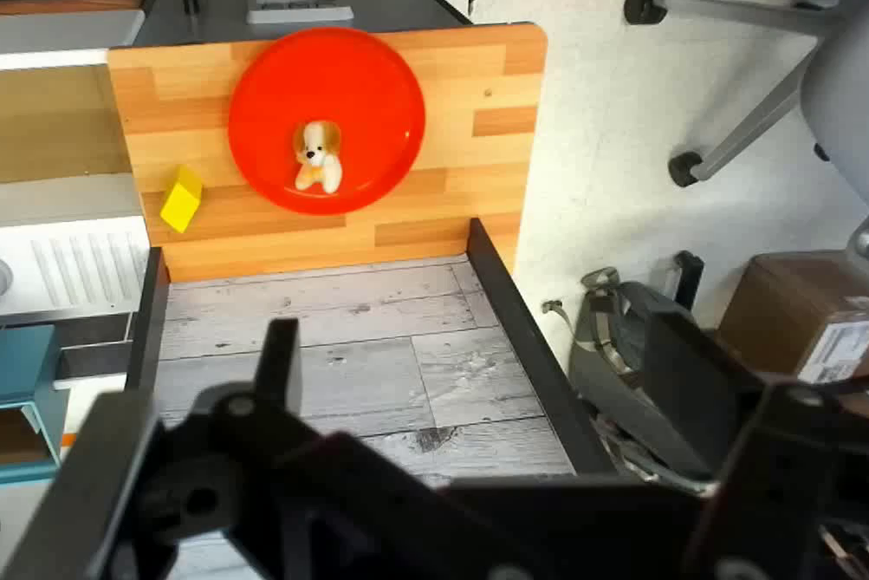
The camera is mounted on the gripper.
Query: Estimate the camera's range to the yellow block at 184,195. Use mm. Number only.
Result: 585
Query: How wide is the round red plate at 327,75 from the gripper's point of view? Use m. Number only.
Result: 0.18
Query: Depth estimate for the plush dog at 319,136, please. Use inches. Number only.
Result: 22
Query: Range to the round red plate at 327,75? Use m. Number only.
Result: 0.57
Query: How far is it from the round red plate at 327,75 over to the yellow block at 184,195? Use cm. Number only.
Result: 17
